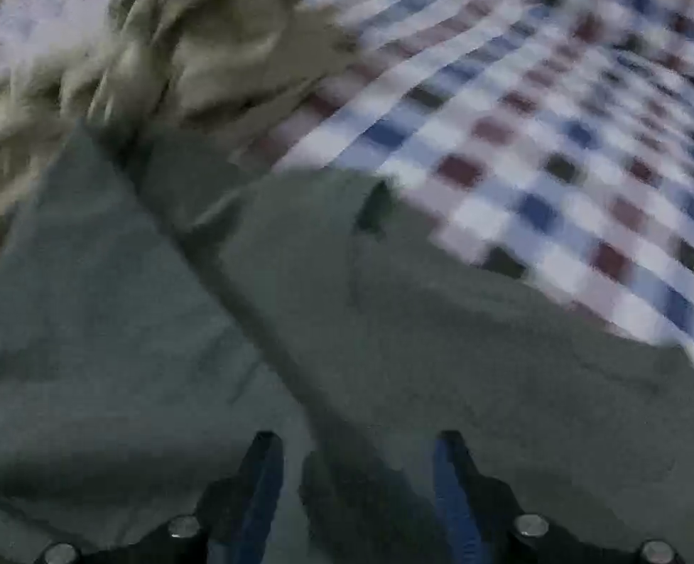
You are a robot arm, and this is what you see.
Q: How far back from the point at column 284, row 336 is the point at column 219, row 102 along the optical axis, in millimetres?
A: Roughly 47mm.
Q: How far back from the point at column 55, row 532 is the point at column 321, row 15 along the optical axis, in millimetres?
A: Roughly 139mm.
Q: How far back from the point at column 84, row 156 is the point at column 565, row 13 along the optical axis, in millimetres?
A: Roughly 170mm.
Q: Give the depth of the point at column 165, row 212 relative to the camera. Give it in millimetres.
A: Roughly 184mm.
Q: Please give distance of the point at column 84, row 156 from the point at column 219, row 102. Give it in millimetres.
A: Roughly 76mm.
